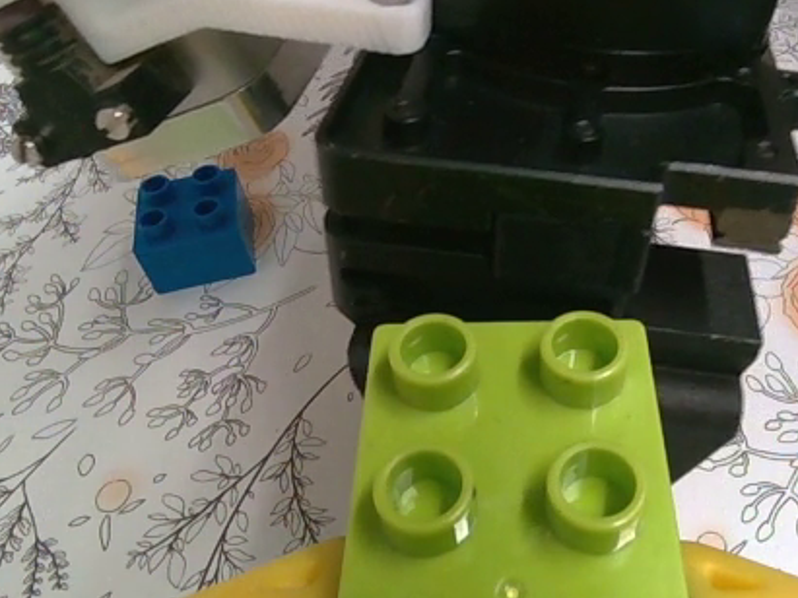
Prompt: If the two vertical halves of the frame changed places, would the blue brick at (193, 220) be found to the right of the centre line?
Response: Yes.

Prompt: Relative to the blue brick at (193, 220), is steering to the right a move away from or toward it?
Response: Away from.

